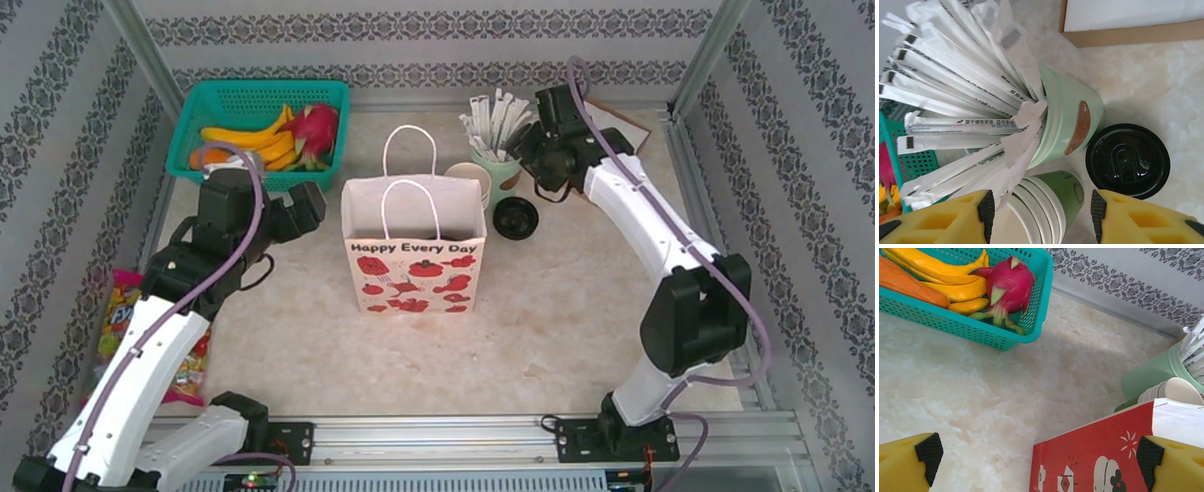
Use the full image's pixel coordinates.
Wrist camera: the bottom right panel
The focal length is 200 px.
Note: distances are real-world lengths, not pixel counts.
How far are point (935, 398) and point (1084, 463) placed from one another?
26.7 cm

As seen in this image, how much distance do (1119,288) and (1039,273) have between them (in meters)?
0.258

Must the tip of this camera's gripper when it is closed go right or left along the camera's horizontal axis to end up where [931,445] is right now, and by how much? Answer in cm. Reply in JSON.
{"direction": "left", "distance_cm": 4.8}

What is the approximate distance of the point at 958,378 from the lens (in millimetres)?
369

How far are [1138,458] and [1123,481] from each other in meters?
0.076

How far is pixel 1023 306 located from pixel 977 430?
0.857ft

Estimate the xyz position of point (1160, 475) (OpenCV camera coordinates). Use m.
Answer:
(0.049, 0.041, 0.079)

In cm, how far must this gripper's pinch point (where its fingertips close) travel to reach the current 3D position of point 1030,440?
28.9

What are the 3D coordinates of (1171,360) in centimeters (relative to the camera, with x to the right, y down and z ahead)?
(25.8, -2.2, 38.3)

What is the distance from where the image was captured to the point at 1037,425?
1.261ft

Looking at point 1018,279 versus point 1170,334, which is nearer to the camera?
point 1018,279

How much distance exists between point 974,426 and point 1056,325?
0.312 meters

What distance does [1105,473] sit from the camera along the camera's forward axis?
0.175m

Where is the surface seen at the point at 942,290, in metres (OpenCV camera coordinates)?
(-0.188, -0.160, 0.390)

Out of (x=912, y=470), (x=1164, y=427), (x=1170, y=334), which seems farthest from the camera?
(x=1170, y=334)

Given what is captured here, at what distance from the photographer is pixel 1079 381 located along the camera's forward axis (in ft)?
1.516

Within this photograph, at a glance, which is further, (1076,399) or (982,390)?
(1076,399)

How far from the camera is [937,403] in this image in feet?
1.112

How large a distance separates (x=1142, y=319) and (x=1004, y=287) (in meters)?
0.503

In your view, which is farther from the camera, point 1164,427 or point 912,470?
point 1164,427

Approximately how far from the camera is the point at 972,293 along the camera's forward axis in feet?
1.359

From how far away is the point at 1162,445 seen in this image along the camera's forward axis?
0.260 feet

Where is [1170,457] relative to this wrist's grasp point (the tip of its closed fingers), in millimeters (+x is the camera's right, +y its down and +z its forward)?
(48, -2, -21)

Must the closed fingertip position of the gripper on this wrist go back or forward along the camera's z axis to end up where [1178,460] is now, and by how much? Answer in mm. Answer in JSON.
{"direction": "back", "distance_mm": 25}

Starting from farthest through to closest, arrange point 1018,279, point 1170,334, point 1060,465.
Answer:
point 1170,334 → point 1018,279 → point 1060,465

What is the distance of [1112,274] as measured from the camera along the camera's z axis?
538mm

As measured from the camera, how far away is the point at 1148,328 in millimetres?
668
